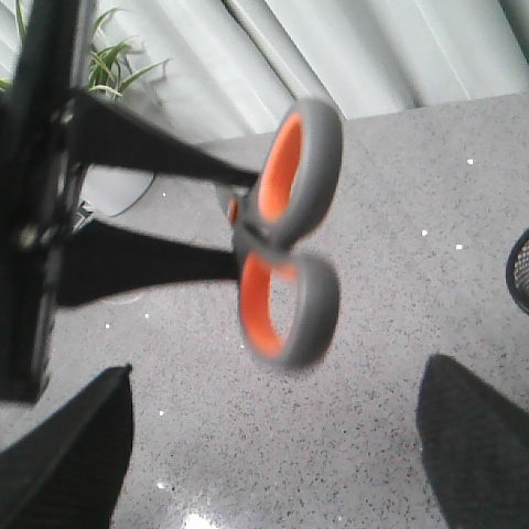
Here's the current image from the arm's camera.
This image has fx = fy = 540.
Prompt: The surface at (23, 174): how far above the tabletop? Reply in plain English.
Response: Its height is 31.3 cm.

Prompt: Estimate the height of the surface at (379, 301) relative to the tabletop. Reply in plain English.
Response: It's 0.0 cm up.

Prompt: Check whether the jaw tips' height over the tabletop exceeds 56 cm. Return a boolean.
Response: false

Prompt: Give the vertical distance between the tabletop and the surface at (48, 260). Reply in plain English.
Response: Its height is 28.6 cm.

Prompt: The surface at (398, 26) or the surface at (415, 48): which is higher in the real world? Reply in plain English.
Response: The surface at (398, 26) is higher.

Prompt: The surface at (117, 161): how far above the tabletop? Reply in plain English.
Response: It's 29.2 cm up.

